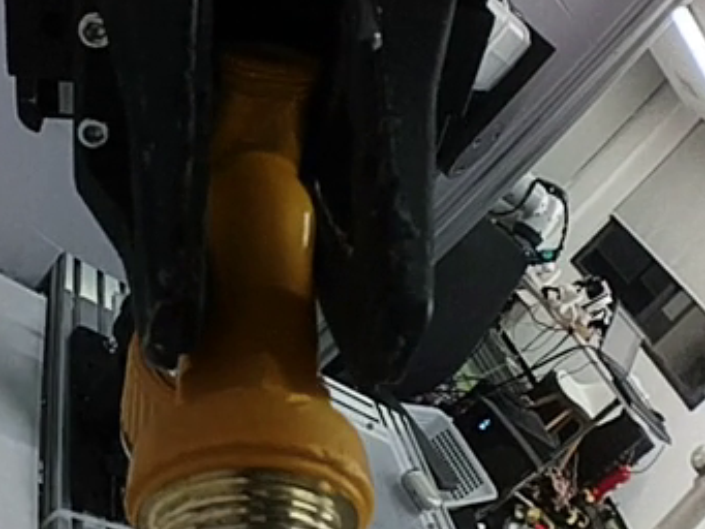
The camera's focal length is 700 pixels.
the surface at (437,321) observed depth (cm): 162
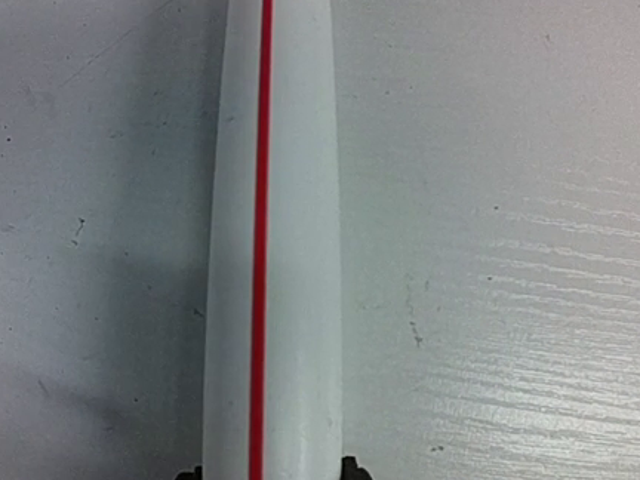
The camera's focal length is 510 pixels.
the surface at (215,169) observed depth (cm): 11
